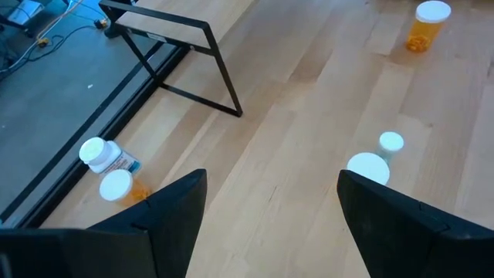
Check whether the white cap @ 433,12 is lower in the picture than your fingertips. No
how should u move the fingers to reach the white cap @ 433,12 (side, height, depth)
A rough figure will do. Right by 270 mm; up by 111 mm; forward by 327 mm
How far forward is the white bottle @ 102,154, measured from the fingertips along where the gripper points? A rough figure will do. 232 mm
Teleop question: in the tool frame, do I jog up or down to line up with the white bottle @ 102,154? Down
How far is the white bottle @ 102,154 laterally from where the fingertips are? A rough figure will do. Left by 223 mm
